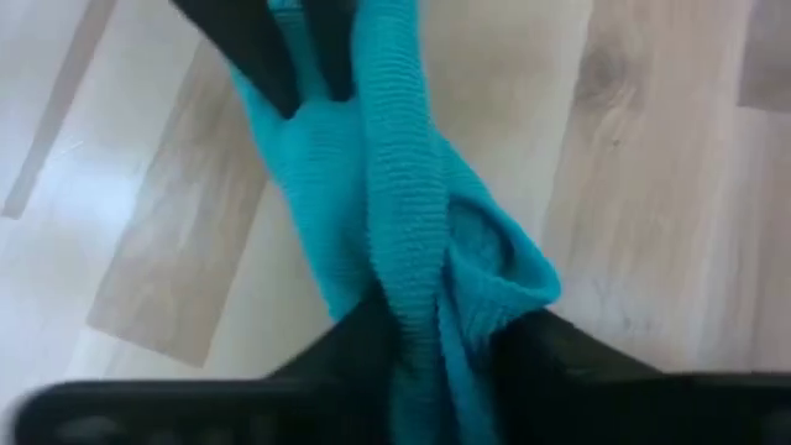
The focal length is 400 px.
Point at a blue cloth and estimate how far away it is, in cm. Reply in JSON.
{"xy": [402, 223], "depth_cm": 8.3}
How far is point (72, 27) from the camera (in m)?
0.14
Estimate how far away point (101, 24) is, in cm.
13.9
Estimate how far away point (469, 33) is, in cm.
11.7
